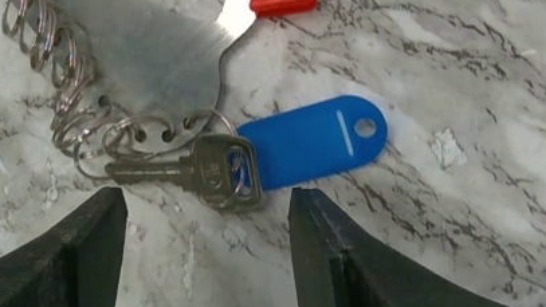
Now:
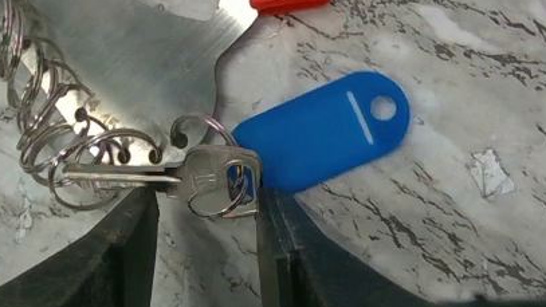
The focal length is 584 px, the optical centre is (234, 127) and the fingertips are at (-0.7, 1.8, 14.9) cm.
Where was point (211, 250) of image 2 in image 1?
[213, 217]
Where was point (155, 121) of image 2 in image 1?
[167, 106]
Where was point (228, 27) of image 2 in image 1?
[231, 28]
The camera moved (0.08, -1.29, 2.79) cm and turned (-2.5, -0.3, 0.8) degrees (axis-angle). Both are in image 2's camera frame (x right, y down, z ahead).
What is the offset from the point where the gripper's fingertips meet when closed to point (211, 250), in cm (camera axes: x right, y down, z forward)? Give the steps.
In image 1: (213, 217)
Lens distortion: small
Without the rotation = (213, 217) rotated by (2.5, 0.3, -0.8) degrees = (217, 191)
Shift in y = 191 - 250 = -59 px
Pixels from centre = 191 - 127 = 64 px
Depth = (focal length * move down - pixels from centre * move ahead) / shift = (584 * (-1.29) - 64 * 2.79) / (-59) = (-753.36 - 178.56) / (-59) = -931.92 / (-59) = 15.8 cm
Right of the camera = (x - centre x) * depth / focal length = (211 - 234) * 15.8 / 584 = -0.6 cm
Down from the camera = (y - centre y) * depth / focal length = (250 - 127) * 15.8 / 584 = 3.3 cm
Offset = (right, down, depth) - fingertips = (-0.6, 3.3, 15.8) - (-0.7, 1.8, 14.9) = (0.1, 1.5, 0.9) cm
Between the fingers? maybe
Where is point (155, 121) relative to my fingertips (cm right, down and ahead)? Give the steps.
In image 1: (167, 106)
Lens distortion: small
Without the rotation = (167, 106) rotated by (2.5, 0.3, -0.8) degrees = (169, 81)
Shift in y = 81 - 121 = -40 px
Pixels from centre = 81 - 127 = -46 px
Depth = (focal length * move down - pixels from centre * move ahead) / shift = (584 * (-1.29) - (-46) * 2.79) / (-40) = (-753.36 - (-128.34)) / (-40) = -625.02 / (-40) = 15.6 cm
Right of the camera = (x - centre x) * depth / focal length = (155 - 234) * 15.6 / 584 = -2.1 cm
Down from the camera = (y - centre y) * depth / focal length = (121 - 127) * 15.6 / 584 = -0.2 cm
Offset = (right, down, depth) - fingertips = (-2.1, -0.2, 15.6) - (-0.7, 1.8, 14.9) = (-1.4, -2.0, 0.7) cm
Between the fingers? no
